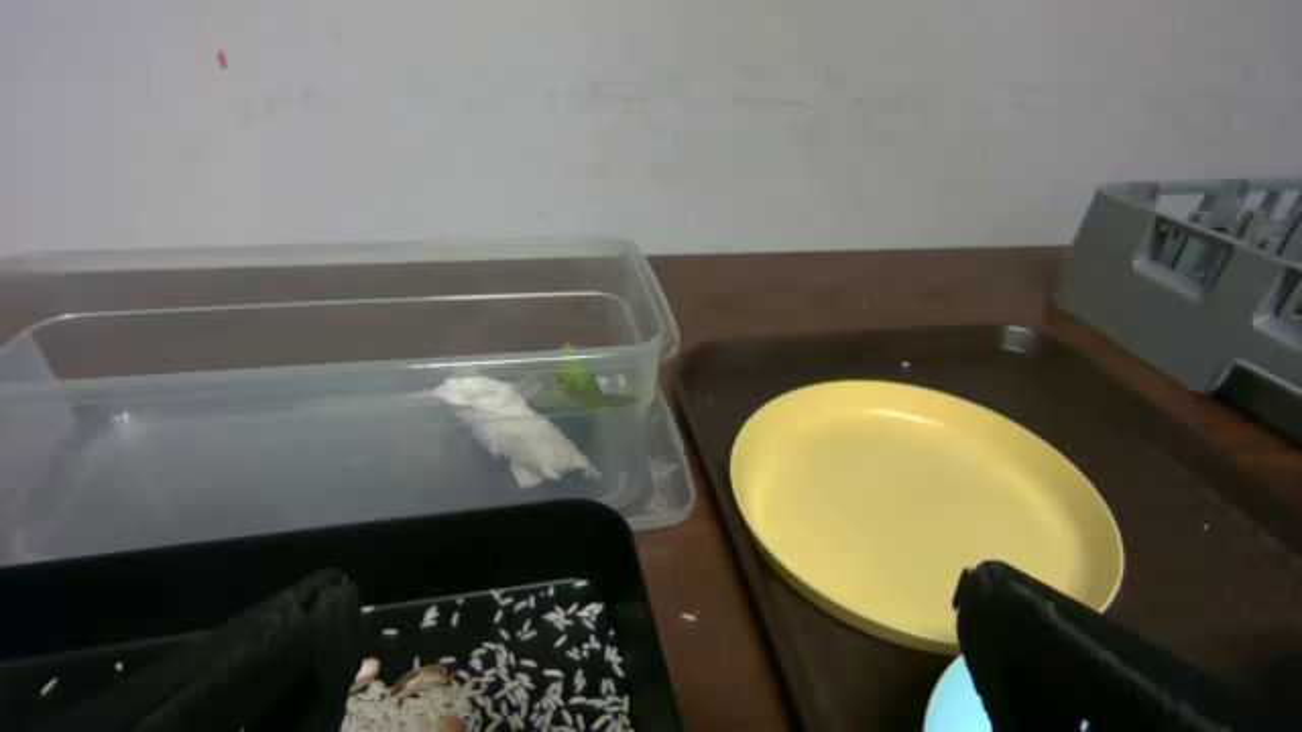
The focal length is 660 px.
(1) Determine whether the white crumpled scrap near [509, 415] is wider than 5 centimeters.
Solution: no
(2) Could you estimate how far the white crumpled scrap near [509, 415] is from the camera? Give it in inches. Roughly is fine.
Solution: That's 11 inches.
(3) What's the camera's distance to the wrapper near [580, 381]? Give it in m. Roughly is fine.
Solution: Roughly 0.28 meters.
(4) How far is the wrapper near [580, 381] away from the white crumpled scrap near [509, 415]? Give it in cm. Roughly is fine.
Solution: My estimate is 3 centimeters.
